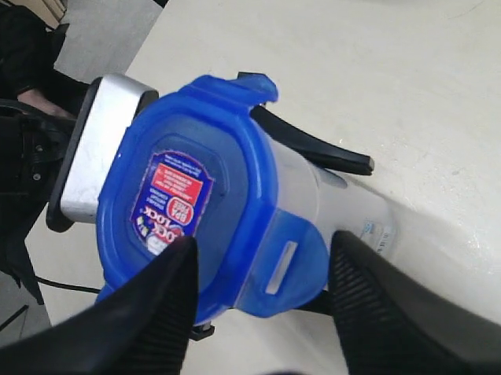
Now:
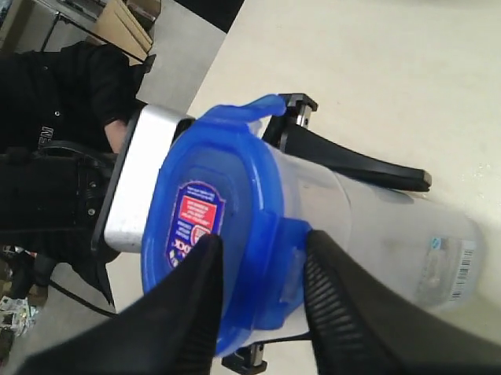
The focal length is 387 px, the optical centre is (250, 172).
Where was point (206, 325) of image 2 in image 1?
on the gripper
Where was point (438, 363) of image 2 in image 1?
on the gripper
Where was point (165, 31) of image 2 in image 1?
[80, 0]
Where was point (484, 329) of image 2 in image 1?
hidden
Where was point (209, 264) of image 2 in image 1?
on the gripper
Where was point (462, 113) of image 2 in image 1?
[384, 94]
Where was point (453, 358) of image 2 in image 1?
on the gripper
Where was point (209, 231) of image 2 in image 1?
moved
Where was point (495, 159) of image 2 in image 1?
[407, 133]
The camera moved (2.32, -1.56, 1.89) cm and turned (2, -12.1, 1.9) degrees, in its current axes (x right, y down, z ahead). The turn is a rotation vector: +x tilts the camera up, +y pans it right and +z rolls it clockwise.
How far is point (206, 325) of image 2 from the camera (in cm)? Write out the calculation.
In image 1: it moves with the camera, so can't triangulate
Depth ≈ 8.9 cm
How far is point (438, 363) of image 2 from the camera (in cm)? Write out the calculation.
In image 1: it moves with the camera, so can't triangulate
Depth ≈ 5.2 cm
